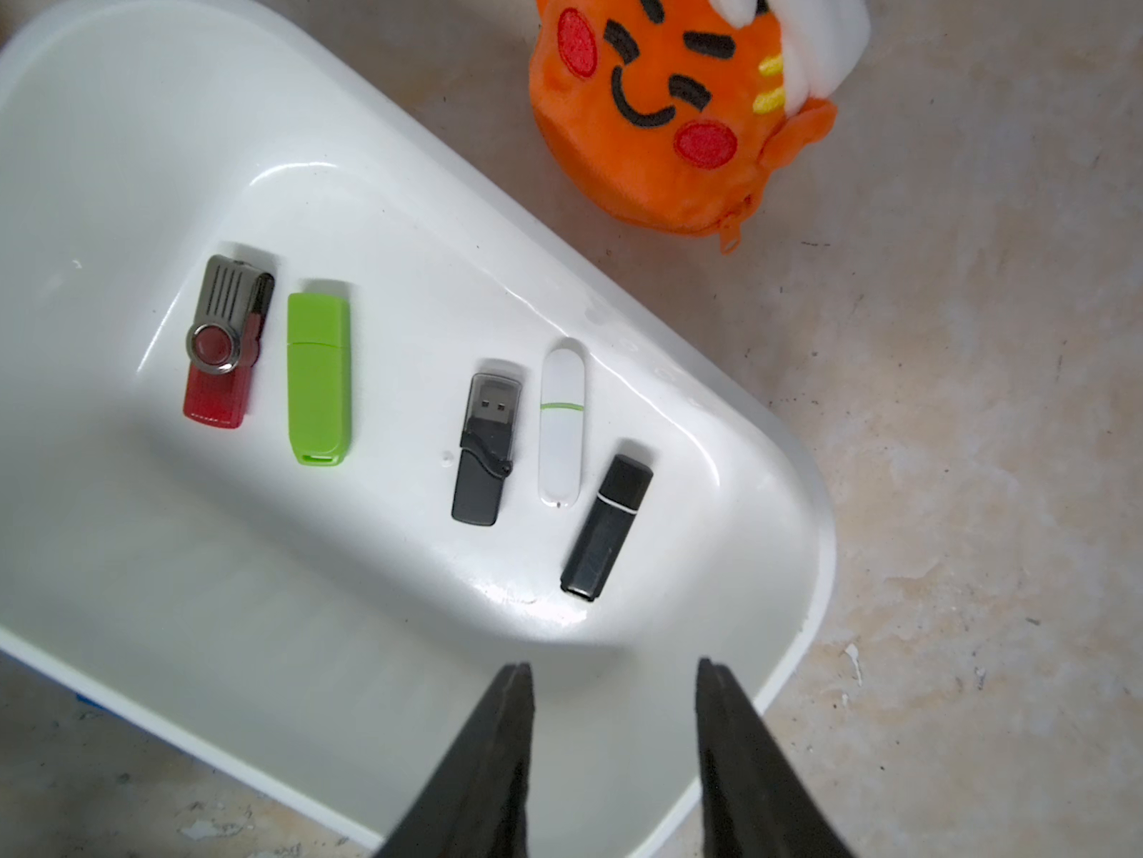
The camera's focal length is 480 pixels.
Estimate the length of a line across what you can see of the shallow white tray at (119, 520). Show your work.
Actual size ≈ 16.3 cm
Edge pixels: (188, 752), (505, 195)
Size in the image = √((505 - 188)² + (752 - 195)²) = 641 px
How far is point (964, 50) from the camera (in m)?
0.191
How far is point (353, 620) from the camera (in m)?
0.190
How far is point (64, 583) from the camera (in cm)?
13.8
